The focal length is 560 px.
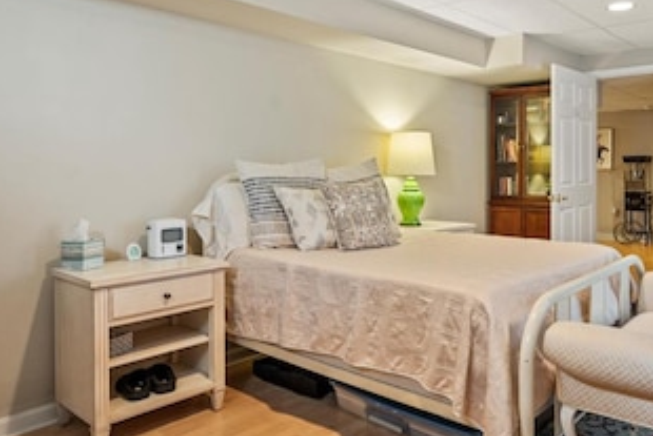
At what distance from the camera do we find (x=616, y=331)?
1.78 meters

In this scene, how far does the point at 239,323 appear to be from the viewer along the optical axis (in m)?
3.16

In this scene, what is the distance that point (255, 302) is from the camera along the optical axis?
9.99ft

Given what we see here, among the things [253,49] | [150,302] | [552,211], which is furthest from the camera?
[552,211]

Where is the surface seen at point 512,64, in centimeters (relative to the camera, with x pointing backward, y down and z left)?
(-432, -126, -154)

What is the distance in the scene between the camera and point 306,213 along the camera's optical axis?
3.19 metres

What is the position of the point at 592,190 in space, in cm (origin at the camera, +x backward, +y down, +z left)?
(-493, -25, -251)

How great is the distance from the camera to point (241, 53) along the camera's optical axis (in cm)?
352

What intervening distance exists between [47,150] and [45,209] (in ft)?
0.90

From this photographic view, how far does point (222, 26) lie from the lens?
3417 millimetres

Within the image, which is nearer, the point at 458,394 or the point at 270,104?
the point at 458,394

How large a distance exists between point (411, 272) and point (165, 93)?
5.73 ft

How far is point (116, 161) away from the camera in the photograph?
3.12m

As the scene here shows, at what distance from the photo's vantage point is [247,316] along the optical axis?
3.10m

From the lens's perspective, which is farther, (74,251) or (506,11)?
(506,11)

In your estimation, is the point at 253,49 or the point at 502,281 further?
the point at 253,49

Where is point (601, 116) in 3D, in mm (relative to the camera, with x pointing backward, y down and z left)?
(-8877, -1733, -4739)

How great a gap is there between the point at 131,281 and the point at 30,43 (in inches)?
47.3

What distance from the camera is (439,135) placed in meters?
4.96

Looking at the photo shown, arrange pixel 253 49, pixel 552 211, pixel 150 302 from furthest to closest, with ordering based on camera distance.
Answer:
pixel 552 211 > pixel 253 49 > pixel 150 302

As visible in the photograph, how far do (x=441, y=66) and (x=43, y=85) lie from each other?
2794mm

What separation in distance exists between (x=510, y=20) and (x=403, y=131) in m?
1.25

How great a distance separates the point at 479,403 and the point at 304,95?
2492 mm
